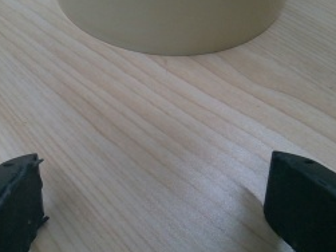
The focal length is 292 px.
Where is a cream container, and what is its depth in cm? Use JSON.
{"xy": [174, 18], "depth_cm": 12.1}
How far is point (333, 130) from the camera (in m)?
0.12
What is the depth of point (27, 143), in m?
0.12
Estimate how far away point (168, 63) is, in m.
0.14
